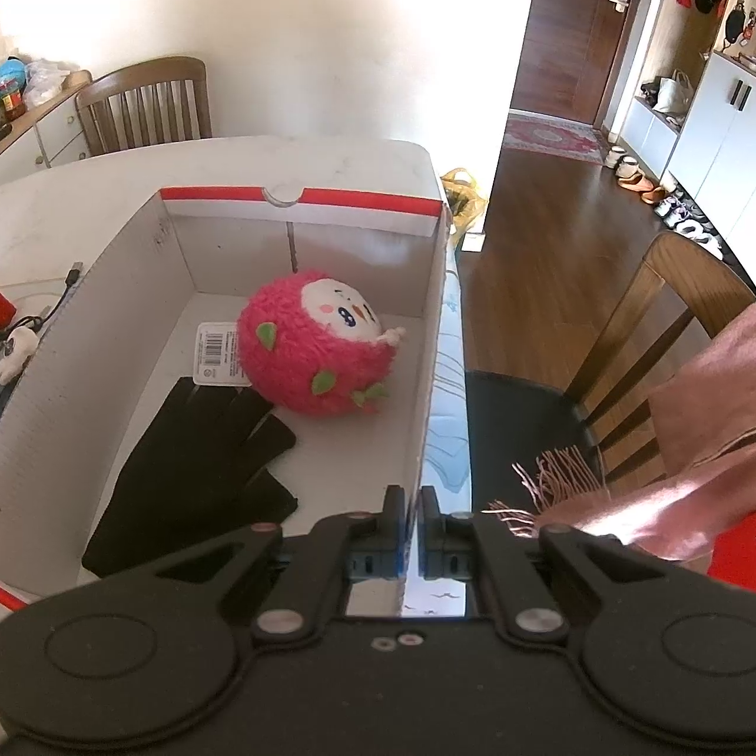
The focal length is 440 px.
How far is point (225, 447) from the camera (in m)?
0.26
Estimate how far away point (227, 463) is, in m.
0.26
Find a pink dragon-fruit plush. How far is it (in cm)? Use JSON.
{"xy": [318, 344], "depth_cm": 22.7}
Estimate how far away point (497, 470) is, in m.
0.66
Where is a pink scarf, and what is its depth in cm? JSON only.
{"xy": [739, 421], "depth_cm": 34.9}
